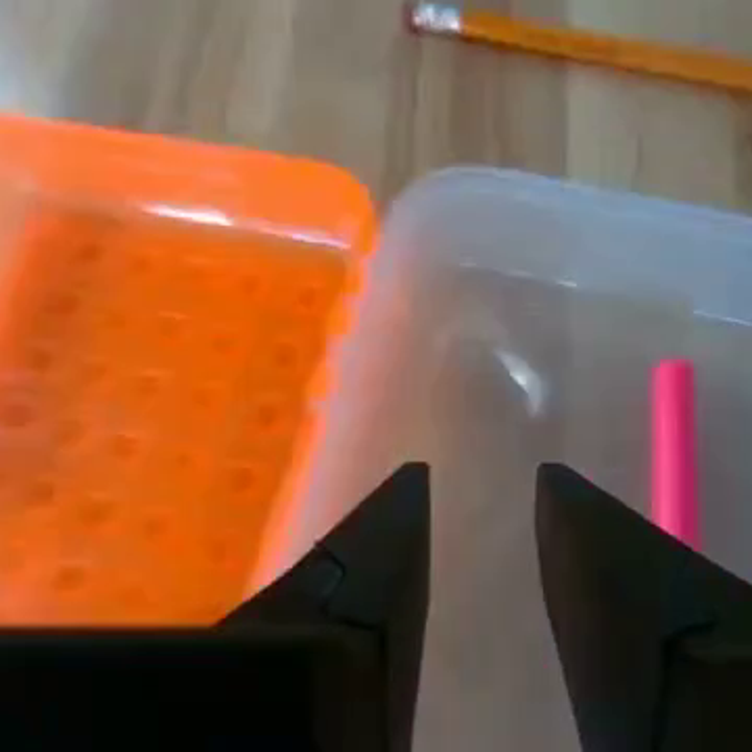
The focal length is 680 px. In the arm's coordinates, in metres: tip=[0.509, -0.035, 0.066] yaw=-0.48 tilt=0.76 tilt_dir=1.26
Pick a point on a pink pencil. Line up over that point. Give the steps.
Pink pencil: pixel (673, 452)
Spot straight below the gripper: (509, 548)
Error right in the image ~ 0.038 m
Error up in the image ~ 0.020 m
Image right, in the arm's axes = (cos(yaw), sin(yaw)) = (cos(-0.48), sin(-0.48)) = (0.887, -0.462)
Image up, in the arm's axes = (-sin(yaw), cos(yaw)) = (0.462, 0.887)
Move = error right * image right + error up * image up = 0.038 * (0.887, -0.462) + 0.020 * (0.462, 0.887) = (0.043, 0.000) m
Target = tip + move = (0.509, -0.035) + (0.043, 0.000) = (0.552, -0.035) m
Distance to move = sqrt(0.043**2 + 0.000**2) = 0.043 m
Already lined up (within 0.02 m)? 0.043 >= 0.02, so no
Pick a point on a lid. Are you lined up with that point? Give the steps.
Lid: pixel (72, 397)
Spot straight below the gripper: (509, 548)
Error right in the image ~ -0.117 m
Error up in the image ~ 0.043 m
Image right, in the arm's axes = (cos(yaw), sin(yaw)) = (cos(-0.48), sin(-0.48)) = (0.887, -0.462)
Image up, in the arm's axes = (-sin(yaw), cos(yaw)) = (0.462, 0.887)
Move = error right * image right + error up * image up = -0.117 * (0.887, -0.462) + 0.043 * (0.462, 0.887) = (-0.084, 0.092) m
Target = tip + move = (0.509, -0.035) + (-0.084, 0.092) = (0.425, 0.057) m
Distance to move = sqrt((-0.084)**2 + 0.092**2) = 0.125 m
Lined up (within 0.02 m)? 0.125 >= 0.02, so no
